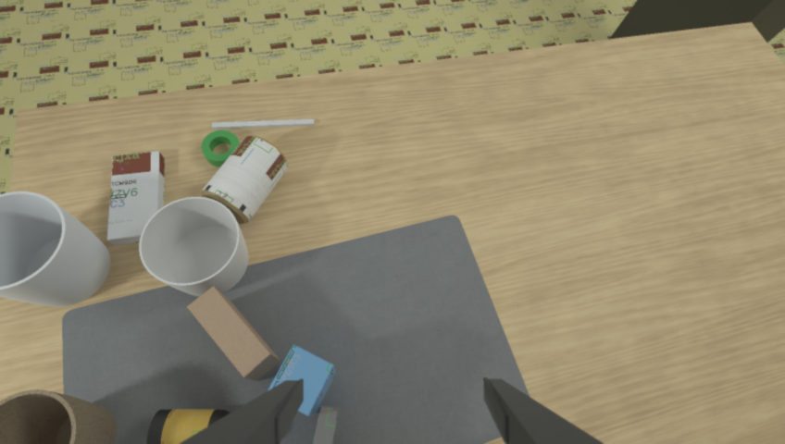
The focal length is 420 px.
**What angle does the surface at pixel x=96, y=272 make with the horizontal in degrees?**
84

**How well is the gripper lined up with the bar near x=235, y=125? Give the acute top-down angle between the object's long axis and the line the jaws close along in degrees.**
7

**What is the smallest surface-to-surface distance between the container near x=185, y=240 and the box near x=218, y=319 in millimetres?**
9

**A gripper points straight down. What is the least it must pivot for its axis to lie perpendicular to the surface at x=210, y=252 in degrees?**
0

